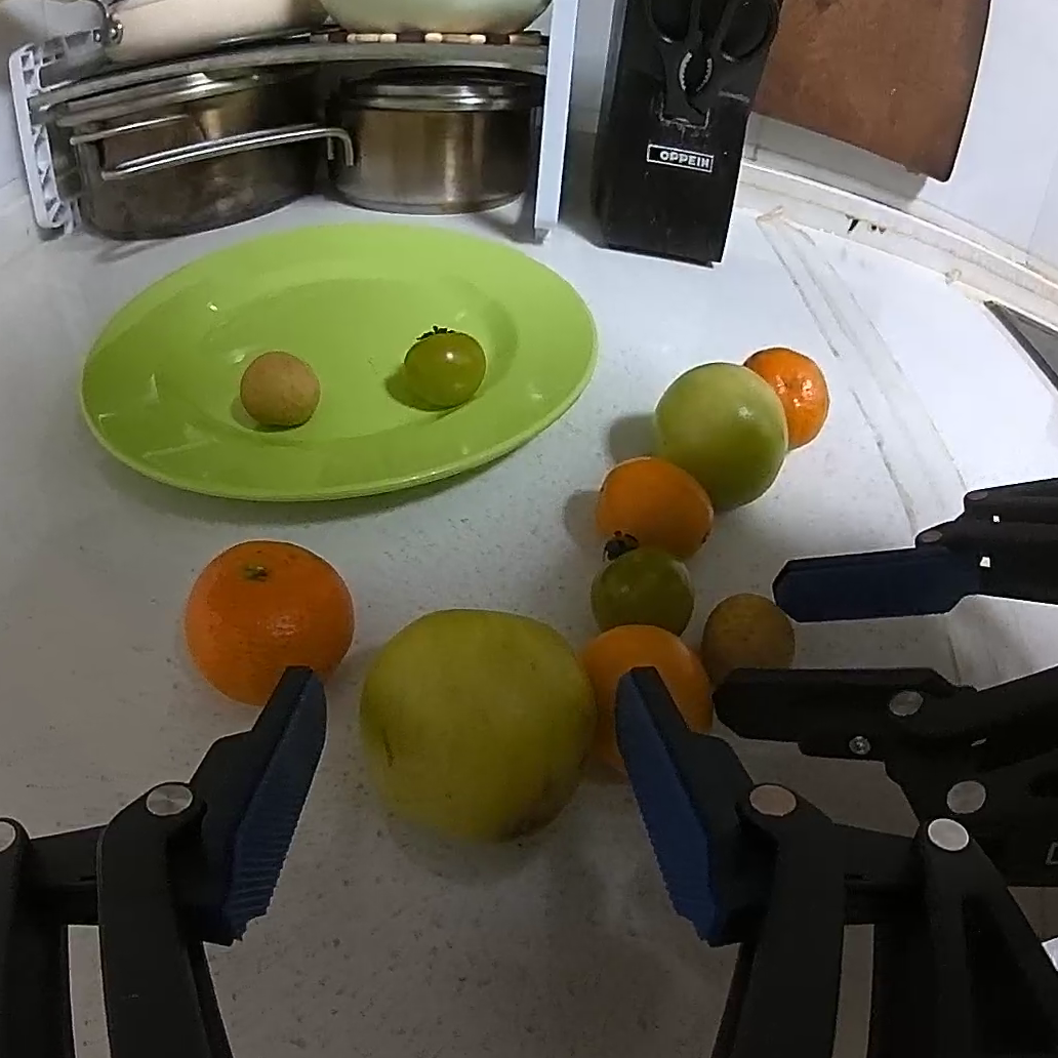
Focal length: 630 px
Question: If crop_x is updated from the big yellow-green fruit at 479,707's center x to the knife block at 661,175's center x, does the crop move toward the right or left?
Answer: right

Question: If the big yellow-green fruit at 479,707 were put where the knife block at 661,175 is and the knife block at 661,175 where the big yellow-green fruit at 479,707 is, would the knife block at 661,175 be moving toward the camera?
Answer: yes

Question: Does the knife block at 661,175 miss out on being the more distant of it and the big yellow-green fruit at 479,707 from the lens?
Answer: no

